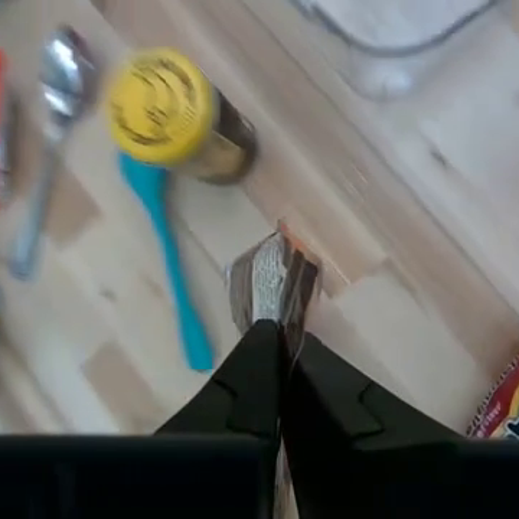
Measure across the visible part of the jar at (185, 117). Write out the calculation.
Real size ≈ 4.5 cm
Endpoints: (143, 160), (215, 88)
Size in pixels = √((215 - 143)² + (160 - 88)²) = 102 px
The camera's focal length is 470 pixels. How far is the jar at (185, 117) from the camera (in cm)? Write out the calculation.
Depth = focal length · real size / size in pixels = 470 · 4.5 / 102 = 20.7 cm
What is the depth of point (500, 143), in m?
0.267
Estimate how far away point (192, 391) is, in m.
0.323
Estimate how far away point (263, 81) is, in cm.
30.0
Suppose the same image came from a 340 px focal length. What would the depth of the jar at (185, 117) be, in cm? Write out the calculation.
Depth = focal length · real size / size in pixels = 340 · 4.5 / 102 = 15.0 cm
